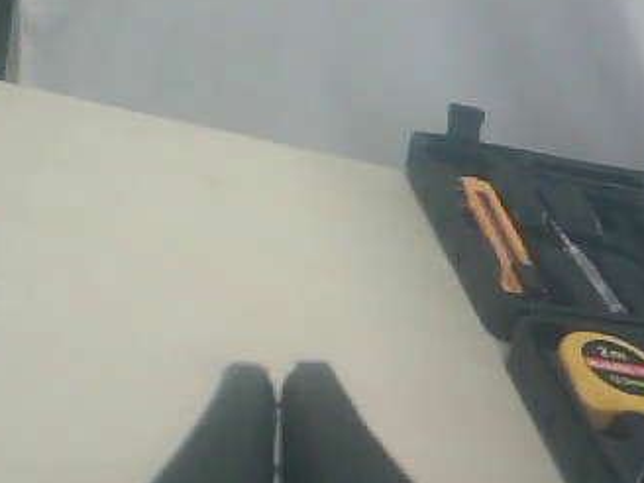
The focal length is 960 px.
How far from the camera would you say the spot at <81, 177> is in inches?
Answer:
It's 20.7 inches away.
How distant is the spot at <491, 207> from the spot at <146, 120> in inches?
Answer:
Approximately 8.7 inches.
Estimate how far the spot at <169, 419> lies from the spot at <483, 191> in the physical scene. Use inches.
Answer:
I get 10.8 inches.
